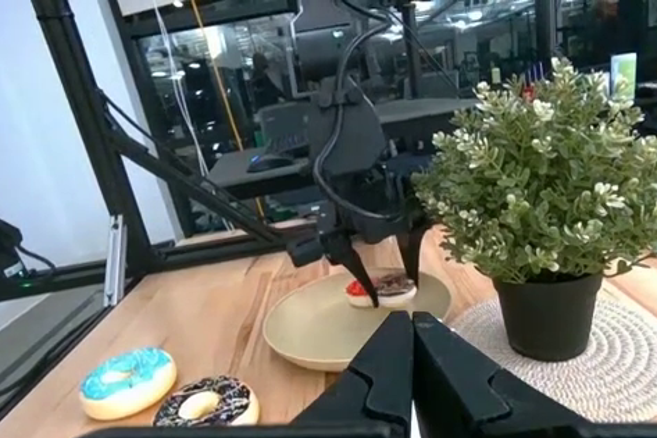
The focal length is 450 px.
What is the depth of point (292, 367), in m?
0.44
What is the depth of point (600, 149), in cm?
28.8
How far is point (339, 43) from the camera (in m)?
0.41
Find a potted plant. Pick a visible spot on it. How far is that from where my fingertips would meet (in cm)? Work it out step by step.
Where the fingertips would meet: at (413, 328), depth: about 10.9 cm
Potted plant: at (560, 202), depth: about 29.2 cm
Ahead = object depth - fingertip depth = 29.2 - 10.9 = 18.3 cm
Right of the fingertips: about 11.3 cm
Down from the fingertips: about -5.0 cm
Total distance = sqrt(ahead^2 + right^2 + down^2) = sqrt(18.3^2 + 11.3^2 + (-5.0)^2) = 22.1 cm
